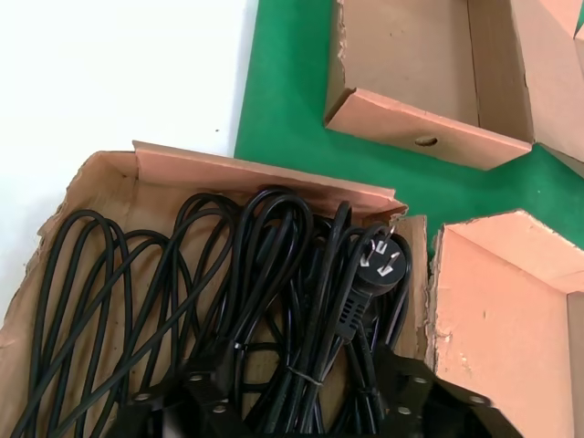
Operator: What's the depth to the point at 203,158? Reply in plain English.
Robot: Approximately 0.21 m.
Operator: ok so the point at 464,253 and the three-pin plug near 373,265, which one is further away from the camera in this shot
Reply in plain English.
Robot: The point at 464,253 is further.
Operator: Nearer to camera: the point at 459,79, or the point at 359,194? Reply in plain English.
Robot: The closer one is the point at 359,194.
Operator: Depth reading at the point at 363,52? Reply in plain English.
Robot: About 0.34 m.
Operator: the point at 151,201 further than 0.5 m from cam
Write 1 for yes and 0 for no.
Robot: 0
Operator: How far is the point at 333,392 from me, looking through this camera? Reply in plain English.
Robot: Roughly 0.24 m from the viewpoint.
Operator: how far away is the three-pin plug near 373,265 from the point at 151,201
Reply in plain English.
Robot: They're about 0.16 m apart.
